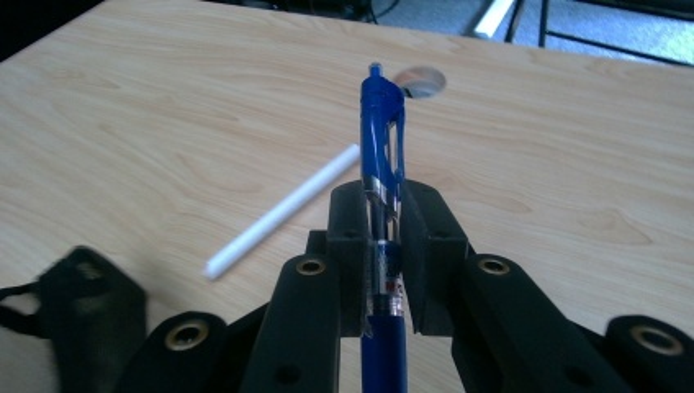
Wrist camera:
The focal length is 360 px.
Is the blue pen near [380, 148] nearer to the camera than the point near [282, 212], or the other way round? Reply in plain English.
Between the blue pen near [380, 148] and the point near [282, 212], the nearer to the camera turns out to be the blue pen.
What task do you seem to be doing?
Gripping and holding a pen
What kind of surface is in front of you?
It is a tabletop with a light wood-grain finish.
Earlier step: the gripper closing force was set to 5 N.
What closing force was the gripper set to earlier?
The gripper closing force was set to 5 N.
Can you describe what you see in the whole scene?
Two black gripper jaws are holding a blue retractable pen upright over a light wood-grain table. A thin white stick-like object lies on the table behind it, and there is a dark object at the lower left. A round hole in the tabletop and some blue-grey floor are visible in the background.
